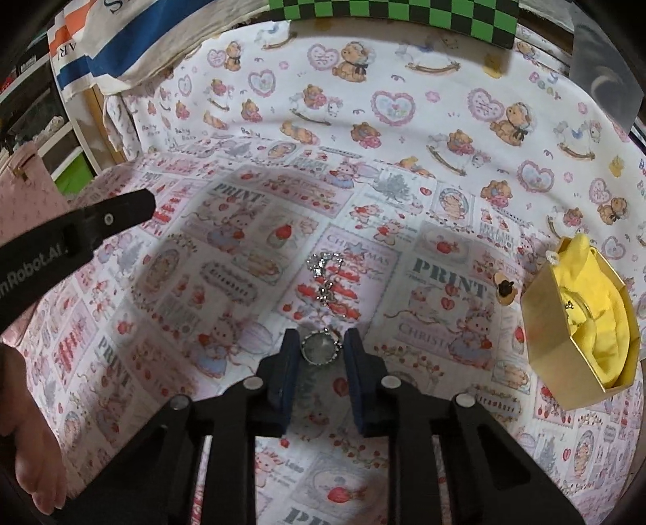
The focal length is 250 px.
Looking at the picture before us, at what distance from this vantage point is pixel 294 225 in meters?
0.169

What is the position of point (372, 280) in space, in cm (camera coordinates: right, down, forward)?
(3.0, 0.5, 14.6)

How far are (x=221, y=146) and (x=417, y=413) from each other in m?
0.313

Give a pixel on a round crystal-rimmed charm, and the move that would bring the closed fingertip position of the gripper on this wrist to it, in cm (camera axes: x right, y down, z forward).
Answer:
(319, 349), offset (-0.2, 0.4, -0.4)

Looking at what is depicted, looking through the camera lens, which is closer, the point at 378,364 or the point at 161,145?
the point at 378,364

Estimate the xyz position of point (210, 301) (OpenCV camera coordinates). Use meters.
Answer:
(-0.068, 0.017, 0.140)

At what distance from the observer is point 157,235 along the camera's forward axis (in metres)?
0.177

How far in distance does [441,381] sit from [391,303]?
0.054 m

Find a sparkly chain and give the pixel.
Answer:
[327, 284]

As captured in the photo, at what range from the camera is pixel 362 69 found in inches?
5.62

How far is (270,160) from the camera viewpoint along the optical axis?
21.8 cm

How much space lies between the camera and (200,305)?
0.453 ft

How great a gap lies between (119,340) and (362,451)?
0.559ft

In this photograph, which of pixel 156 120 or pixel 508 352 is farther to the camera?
pixel 156 120

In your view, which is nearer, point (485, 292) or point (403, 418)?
point (403, 418)

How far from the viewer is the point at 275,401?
0.072 meters

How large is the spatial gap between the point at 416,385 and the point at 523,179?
7.15 inches

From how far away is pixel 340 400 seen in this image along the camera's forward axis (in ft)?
0.359

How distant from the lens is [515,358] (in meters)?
0.109
